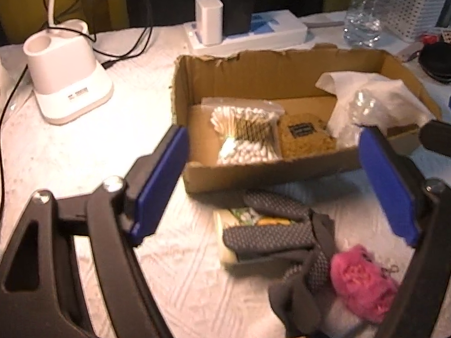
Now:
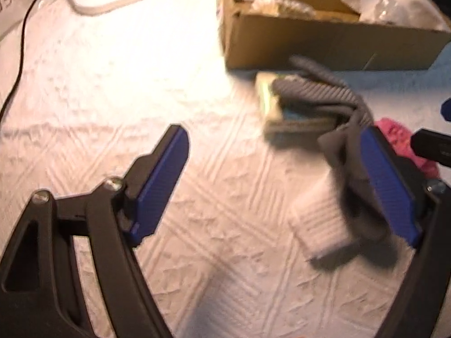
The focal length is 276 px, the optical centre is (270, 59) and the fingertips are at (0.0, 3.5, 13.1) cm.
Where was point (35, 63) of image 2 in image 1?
[14, 183]
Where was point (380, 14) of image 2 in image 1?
[353, 116]
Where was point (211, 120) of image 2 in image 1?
[175, 252]
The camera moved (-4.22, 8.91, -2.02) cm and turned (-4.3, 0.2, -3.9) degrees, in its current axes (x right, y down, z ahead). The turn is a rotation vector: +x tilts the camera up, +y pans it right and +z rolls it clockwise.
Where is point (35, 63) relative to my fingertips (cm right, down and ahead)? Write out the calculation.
Match in image 1: (14, 183)
Lens distortion: too large to triangulate
Estimated depth ≈ 18.7 cm
Right of the camera ≈ -21.9 cm
Down from the camera ≈ 0.4 cm
From the fingertips = (right, down, depth) − fingertips = (-21.9, 0.4, 18.7) − (0.0, 3.5, 13.1) = (-21.9, -3.1, 5.6) cm
Would the fingertips close on that exact spot? no
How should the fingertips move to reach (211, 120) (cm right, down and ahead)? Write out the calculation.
Match in image 1: (175, 252)
Lens distortion: too large to triangulate
Estimated depth ≈ 20.0 cm
Right of the camera = (x − centre x) × depth / focal length = (211 − 270) × 20.0 / 276 = -4.3 cm
Down from the camera = (y − centre y) × depth / focal length = (120 − 59) × 20.0 / 276 = 4.4 cm
From the fingertips = (right, down, depth) − fingertips = (-4.3, 4.4, 20.0) − (0.0, 3.5, 13.1) = (-4.3, 0.9, 6.9) cm
Would the fingertips close on that exact spot? no
